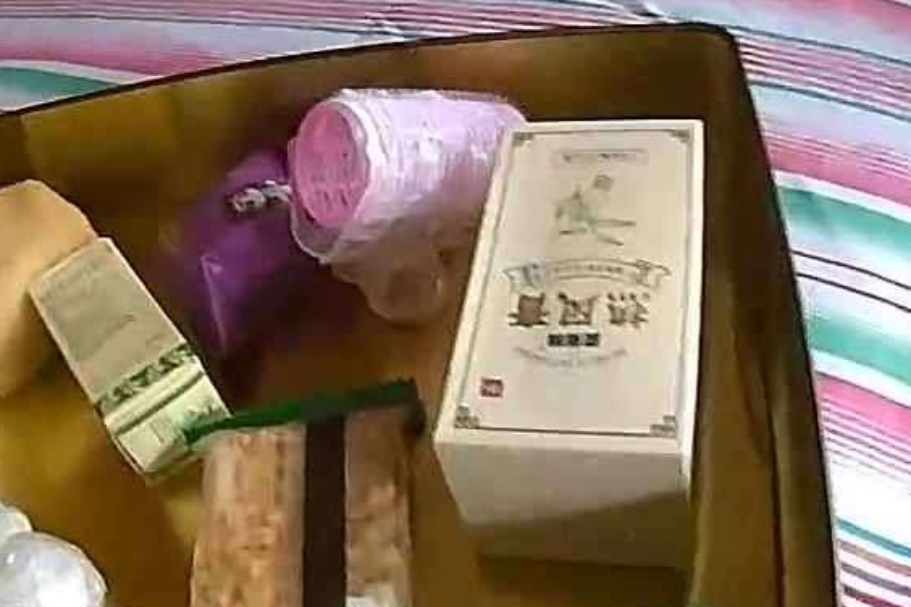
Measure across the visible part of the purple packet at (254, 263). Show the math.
Actual size: about 4.2 cm
Opposite edges: (192, 201), (291, 300)
Size in pixels = sqrt((291 - 192)^2 + (300 - 201)^2) = 140 px
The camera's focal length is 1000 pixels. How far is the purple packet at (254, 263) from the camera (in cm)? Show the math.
Depth = focal length * actual size / size in pixels = 1000 * 4.2 / 140 = 30.0 cm
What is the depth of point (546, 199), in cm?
22.8
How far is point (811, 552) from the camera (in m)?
0.164
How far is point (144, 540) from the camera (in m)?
0.267
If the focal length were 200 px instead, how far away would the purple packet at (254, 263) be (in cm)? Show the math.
Depth = focal length * actual size / size in pixels = 200 * 4.2 / 140 = 6.0 cm
